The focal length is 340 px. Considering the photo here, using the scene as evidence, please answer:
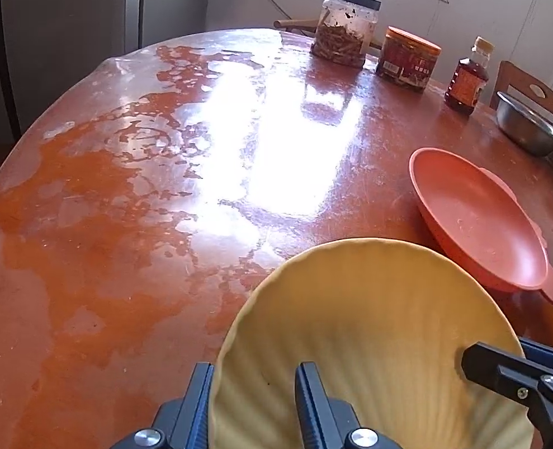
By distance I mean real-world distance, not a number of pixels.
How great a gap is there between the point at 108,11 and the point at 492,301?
935 mm

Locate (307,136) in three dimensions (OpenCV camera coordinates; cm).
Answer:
(2.9, -8.1, 30.6)

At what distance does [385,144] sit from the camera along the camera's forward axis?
0.33 m

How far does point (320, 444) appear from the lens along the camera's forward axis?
2.82 inches

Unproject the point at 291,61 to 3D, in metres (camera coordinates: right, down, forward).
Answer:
(0.025, -0.260, 0.499)

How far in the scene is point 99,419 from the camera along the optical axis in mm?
107

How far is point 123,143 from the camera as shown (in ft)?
0.81

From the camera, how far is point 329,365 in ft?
0.44

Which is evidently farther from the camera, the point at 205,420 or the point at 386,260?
the point at 386,260

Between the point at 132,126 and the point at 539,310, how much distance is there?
1.214ft

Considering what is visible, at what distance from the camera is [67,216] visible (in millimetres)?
182

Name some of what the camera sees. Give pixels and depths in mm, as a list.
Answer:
- empty yellow plate (367, 340): 144 mm

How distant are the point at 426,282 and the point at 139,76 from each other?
370mm

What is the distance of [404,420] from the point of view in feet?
0.42

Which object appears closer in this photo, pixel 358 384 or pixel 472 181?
pixel 358 384

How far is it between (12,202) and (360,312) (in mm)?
225

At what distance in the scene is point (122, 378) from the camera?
12.2cm

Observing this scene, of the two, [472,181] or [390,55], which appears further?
[390,55]
